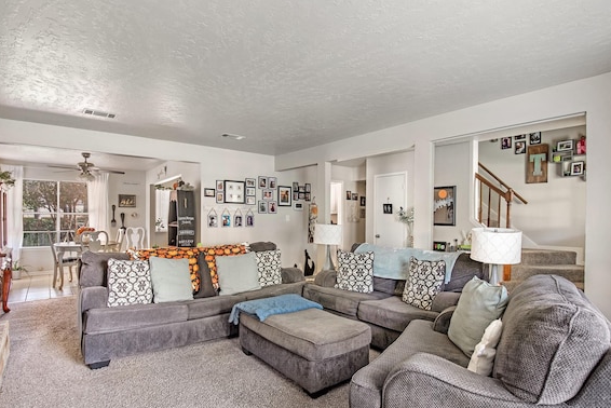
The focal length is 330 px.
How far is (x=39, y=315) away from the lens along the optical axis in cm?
418

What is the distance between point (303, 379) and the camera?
2.34 m

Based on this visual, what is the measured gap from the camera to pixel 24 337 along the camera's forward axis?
11.3 feet

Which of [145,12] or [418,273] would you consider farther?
[418,273]

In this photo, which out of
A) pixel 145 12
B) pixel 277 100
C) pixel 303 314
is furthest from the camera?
pixel 277 100

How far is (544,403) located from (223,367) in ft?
7.55

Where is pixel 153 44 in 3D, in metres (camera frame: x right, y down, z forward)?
(-1.03, -1.08, 2.28)

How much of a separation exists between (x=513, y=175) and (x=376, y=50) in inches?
181

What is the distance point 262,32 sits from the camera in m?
2.16

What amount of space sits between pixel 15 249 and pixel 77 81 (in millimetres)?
6422

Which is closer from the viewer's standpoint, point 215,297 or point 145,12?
point 145,12

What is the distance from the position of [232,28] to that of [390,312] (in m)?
2.60

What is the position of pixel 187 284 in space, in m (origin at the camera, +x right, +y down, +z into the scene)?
(-1.25, 0.85, 3.49)

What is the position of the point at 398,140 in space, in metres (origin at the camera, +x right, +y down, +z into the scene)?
(1.21, -0.81, 4.38)

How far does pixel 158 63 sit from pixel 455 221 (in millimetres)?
4565

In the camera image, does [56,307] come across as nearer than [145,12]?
No

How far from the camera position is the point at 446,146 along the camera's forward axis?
211 inches

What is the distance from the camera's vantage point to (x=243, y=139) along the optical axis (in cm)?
524

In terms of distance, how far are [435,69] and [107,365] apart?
3.69 meters

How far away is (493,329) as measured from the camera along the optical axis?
5.50 feet

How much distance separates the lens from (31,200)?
25.0ft

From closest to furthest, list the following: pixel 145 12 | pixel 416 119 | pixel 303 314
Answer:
pixel 145 12
pixel 303 314
pixel 416 119

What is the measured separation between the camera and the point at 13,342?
129 inches
